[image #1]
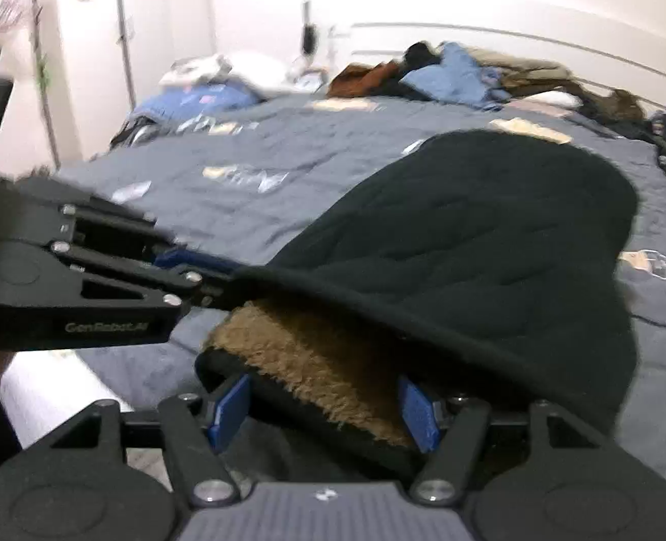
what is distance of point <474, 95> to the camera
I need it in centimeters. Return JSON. {"answer_cm": 105.5}
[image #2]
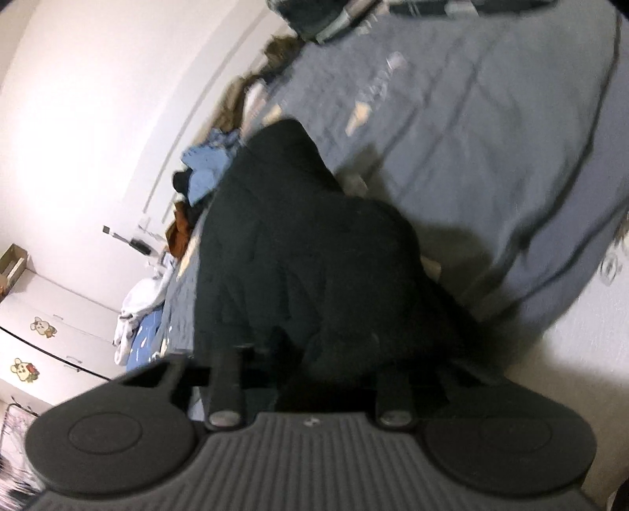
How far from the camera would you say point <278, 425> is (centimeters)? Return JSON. {"answer_cm": 5.2}
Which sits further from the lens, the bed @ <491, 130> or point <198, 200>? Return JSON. {"answer": "point <198, 200>"}
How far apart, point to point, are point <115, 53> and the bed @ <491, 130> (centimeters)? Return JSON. {"answer_cm": 215.3}
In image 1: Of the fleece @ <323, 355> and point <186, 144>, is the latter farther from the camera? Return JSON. {"answer": true}
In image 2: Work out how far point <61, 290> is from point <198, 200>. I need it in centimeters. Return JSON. {"answer_cm": 207.6}
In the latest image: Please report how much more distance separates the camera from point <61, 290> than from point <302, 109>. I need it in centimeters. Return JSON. {"answer_cm": 140.8}
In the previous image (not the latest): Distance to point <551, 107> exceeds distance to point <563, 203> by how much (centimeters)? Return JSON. {"answer_cm": 97.5}
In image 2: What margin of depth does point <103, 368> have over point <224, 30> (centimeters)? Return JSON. {"answer_cm": 46.0}
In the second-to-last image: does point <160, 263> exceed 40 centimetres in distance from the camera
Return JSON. {"answer": false}
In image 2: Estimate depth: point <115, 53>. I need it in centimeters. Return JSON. {"answer_cm": 119.0}
